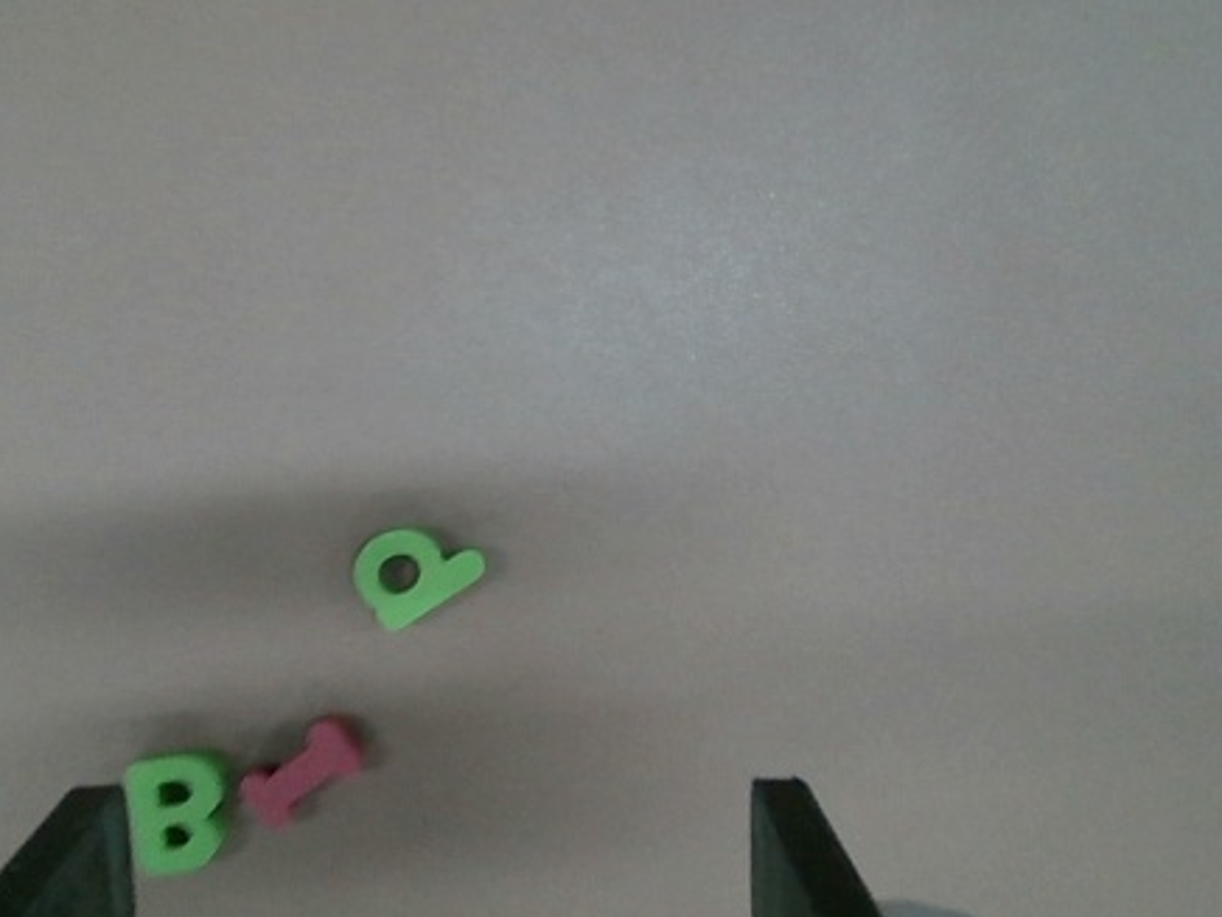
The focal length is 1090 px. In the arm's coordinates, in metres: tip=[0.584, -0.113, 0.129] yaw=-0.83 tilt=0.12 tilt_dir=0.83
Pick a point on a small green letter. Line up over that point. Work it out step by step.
Small green letter: pixel (404, 579)
Going straight down, the gripper lands at: (475, 627)
Gap right in the picture ≈ -0.019 m
Gap up in the picture ≈ 0.013 m
Picture right, in the arm's axes = (cos(yaw), sin(yaw)) = (cos(-0.83), sin(-0.83)) = (0.675, -0.738)
Picture up, in the arm's axes = (-sin(yaw), cos(yaw)) = (0.738, 0.675)
Move = gap right × picture right + gap up × picture up = -0.019 × (0.675, -0.738) + 0.013 × (0.738, 0.675) = (-0.003, 0.023) m
New position = tip + move = (0.584, -0.113) + (-0.003, 0.023) = (0.581, -0.090) m
Length of the move = √((-0.003)² + 0.023²) = 0.023 m
Lined up to begin with (within 0.02 m)? 0.023 ≥ 0.02, so no
